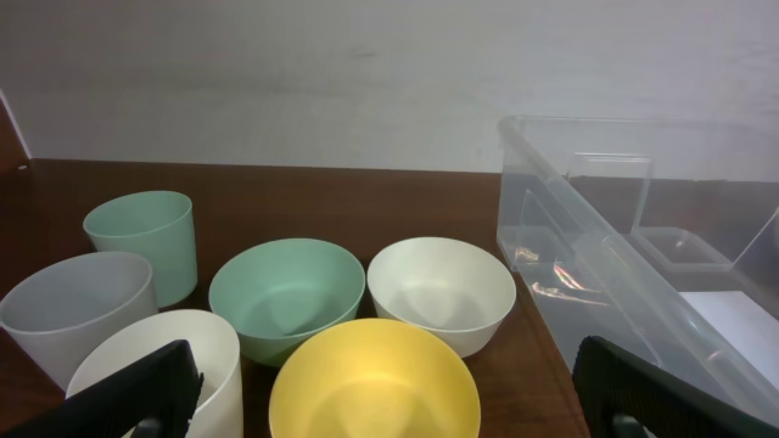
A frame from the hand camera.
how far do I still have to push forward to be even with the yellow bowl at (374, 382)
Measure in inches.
approx. 5.2 inches
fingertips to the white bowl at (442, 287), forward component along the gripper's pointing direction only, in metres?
approx. 0.241 metres
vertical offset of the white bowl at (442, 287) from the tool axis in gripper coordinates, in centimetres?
15.2 centimetres down
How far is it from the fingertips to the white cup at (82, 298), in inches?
approx. 11.0 inches
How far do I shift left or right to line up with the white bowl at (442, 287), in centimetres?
5.0 centimetres to the right
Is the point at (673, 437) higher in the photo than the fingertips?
no
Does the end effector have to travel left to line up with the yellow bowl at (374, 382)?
yes
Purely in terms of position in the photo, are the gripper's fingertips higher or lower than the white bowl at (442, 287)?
lower
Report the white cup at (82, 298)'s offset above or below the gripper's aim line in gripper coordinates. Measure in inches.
3.8 inches down
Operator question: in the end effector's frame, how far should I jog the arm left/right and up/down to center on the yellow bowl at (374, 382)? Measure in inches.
0.4 inches to the left / 6.2 inches down
